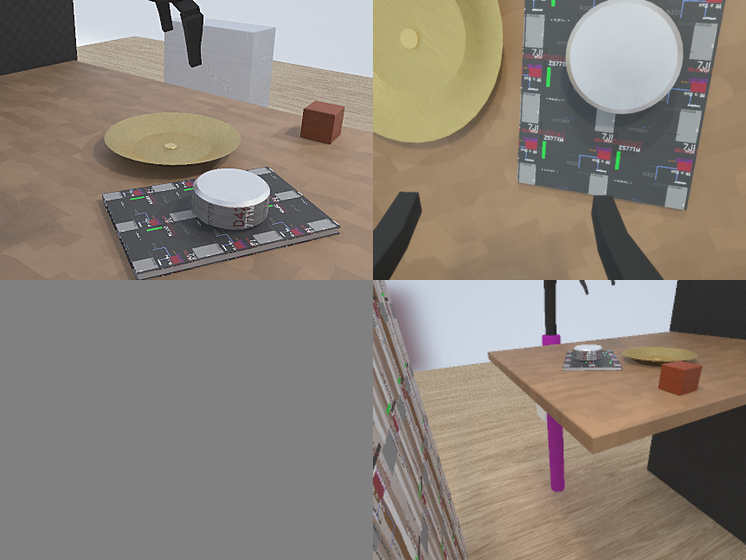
[request] Need to know the nearer one: the book at (590,135) or the can at (623,55).
[reply] The closer one is the can.
[request] is the coin at (409,38) further away than 800 mm from cam
Return a boolean.
[reply] false
[request] Quick one: depth of the plate at (373,50)?
[reply] Looks like 347 mm.
[request] Estimate how far from the lens the spot at (693,218) is.
[reply] It's about 331 mm away.
[request] which one is more distant the spot at (406,33) or the spot at (614,56)
[reply] The spot at (406,33) lies farther out.
[request] Depth to the spot at (567,251), please.
[reply] Looks like 368 mm.
[request] Of the two, the spot at (423,14) and the spot at (460,241), which is closest to the camera?
[reply] The spot at (423,14), I think.
